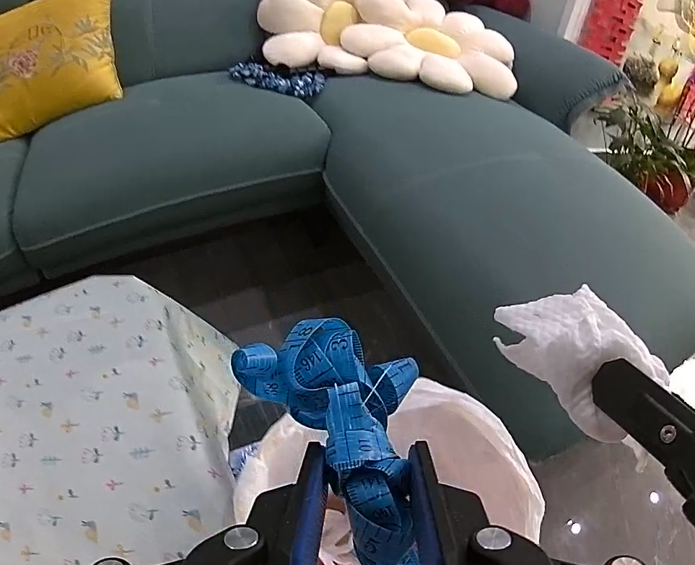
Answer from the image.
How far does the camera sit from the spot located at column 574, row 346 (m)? 0.133 m.
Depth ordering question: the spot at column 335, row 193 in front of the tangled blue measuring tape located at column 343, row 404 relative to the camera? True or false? False.
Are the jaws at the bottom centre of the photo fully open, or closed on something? Closed on something.
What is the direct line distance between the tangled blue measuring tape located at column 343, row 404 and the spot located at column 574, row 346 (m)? 0.079 m.
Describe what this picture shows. A gripper holds a bundle of blue measuring tape above a lined bin, with a teal sofa, flower-shaped cushions and a patterned tablecloth around it.
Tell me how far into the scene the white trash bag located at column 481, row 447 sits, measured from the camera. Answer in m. 0.387 m.
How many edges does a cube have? A cube has 12 edges.
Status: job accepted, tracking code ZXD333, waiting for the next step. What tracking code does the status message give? The tracking code is ZXD333.
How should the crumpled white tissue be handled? Pinch it lightly so it doesn't tear.
